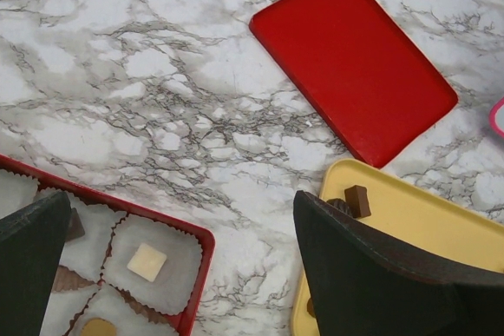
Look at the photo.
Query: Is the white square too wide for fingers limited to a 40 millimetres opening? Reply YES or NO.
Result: NO
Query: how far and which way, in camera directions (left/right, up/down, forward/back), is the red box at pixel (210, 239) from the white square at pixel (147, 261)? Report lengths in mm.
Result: 56 millimetres to the right, 23 millimetres up, 14 millimetres back
